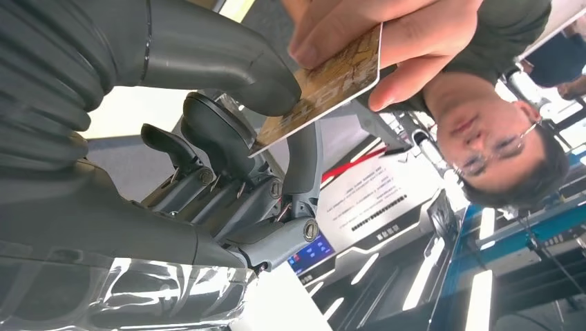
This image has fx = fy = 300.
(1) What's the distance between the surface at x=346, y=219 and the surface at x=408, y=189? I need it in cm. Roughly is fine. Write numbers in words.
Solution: seventy-four centimetres
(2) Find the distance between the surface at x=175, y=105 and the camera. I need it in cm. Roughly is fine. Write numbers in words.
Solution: fifty-eight centimetres
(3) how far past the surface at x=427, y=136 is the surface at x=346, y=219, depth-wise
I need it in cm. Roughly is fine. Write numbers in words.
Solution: one hundred ninety-nine centimetres
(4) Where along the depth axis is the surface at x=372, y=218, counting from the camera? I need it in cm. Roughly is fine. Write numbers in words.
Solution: three hundred twenty-three centimetres
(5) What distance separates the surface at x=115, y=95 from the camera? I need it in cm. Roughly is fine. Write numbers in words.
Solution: forty-seven centimetres
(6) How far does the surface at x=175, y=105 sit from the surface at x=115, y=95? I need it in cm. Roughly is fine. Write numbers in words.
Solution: twelve centimetres
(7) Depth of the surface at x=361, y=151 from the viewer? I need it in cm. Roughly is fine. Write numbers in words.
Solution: three hundred thirty-five centimetres
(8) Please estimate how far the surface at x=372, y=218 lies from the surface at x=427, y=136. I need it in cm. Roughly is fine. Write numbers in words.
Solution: two hundred five centimetres
